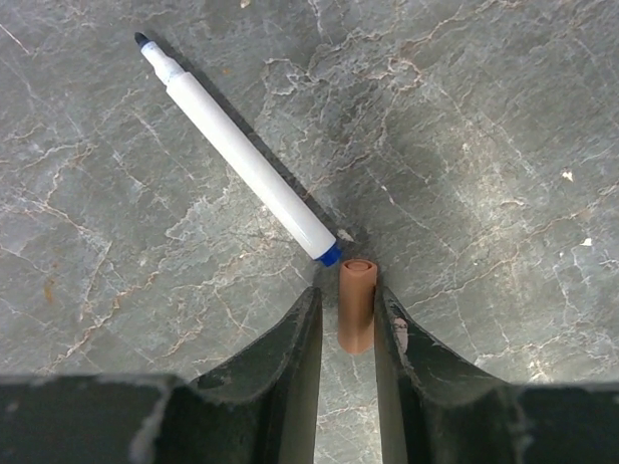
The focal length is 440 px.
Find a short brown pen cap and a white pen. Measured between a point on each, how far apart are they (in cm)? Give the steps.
Short brown pen cap: at (357, 306), depth: about 14.1 cm
White pen: at (236, 151), depth: about 12.9 cm
Difference in the image plane: about 6.0 cm
Depth difference = 14.1 - 12.9 = 1.2 cm
Distance = sqrt(difference in the image plane^2 + depth difference^2) = sqrt(6.0^2 + 1.2^2) = 6.1 cm
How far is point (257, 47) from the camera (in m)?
0.125
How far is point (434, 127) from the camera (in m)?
0.131
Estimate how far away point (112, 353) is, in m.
0.165
